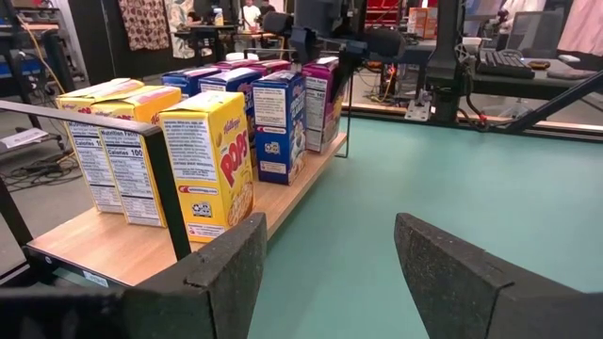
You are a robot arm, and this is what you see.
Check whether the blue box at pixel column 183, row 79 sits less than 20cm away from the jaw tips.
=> No.
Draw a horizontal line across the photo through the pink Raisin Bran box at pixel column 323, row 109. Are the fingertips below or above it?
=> In the photo, the fingertips are below the pink Raisin Bran box at pixel column 323, row 109.
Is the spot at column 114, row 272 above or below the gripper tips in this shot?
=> In the shot, the spot at column 114, row 272 is below the gripper tips.
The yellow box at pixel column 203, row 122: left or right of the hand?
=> Left for the yellow box at pixel column 203, row 122.
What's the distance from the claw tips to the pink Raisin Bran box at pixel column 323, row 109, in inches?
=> Something like 12.4in.
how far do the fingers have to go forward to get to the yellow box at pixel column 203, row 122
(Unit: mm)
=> About 124mm, forward only.
